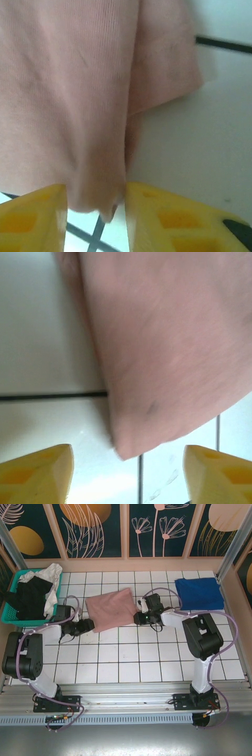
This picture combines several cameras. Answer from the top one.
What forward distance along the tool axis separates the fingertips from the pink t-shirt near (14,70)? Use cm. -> 5.9 cm
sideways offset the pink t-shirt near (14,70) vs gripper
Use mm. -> left: 43 mm
